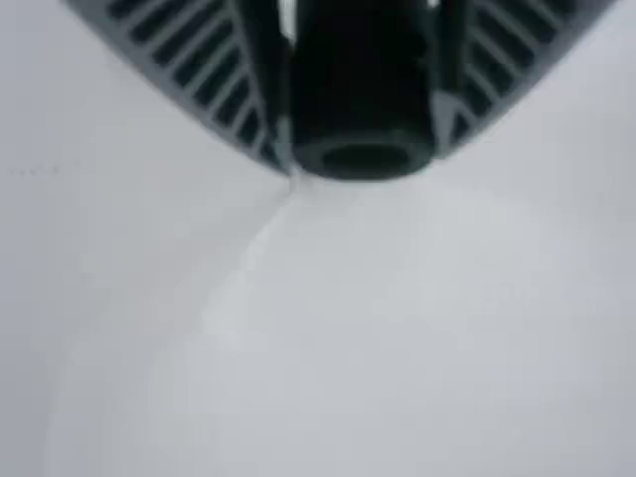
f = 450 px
### Could you check if the spot at pixel (633, 363) is closer to the camera than 50 centimetres?
Yes

